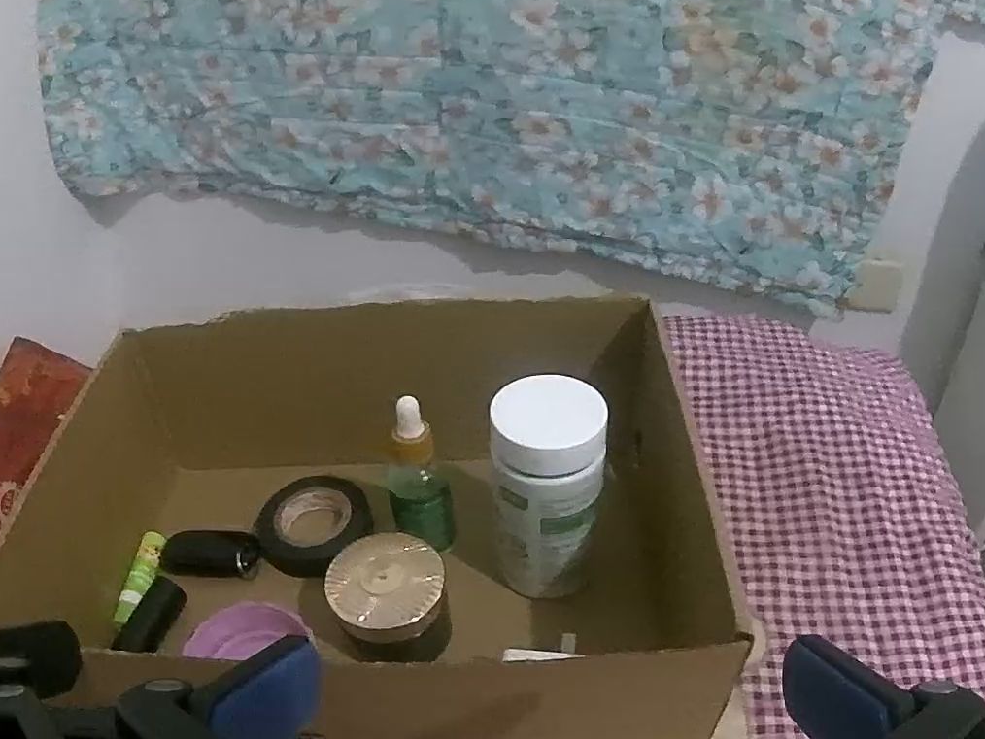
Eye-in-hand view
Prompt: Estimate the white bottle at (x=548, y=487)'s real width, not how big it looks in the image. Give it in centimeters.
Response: Roughly 4.8 centimeters

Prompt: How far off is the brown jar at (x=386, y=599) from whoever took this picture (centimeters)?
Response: Roughly 30.9 centimeters

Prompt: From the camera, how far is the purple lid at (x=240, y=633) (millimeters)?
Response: Roughly 319 millimeters

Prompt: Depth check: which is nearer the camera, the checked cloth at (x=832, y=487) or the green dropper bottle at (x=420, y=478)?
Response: The green dropper bottle

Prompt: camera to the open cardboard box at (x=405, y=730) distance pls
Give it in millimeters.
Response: Roughly 247 millimeters

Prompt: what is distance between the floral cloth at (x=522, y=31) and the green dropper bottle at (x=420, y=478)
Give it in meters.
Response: Roughly 0.669 meters

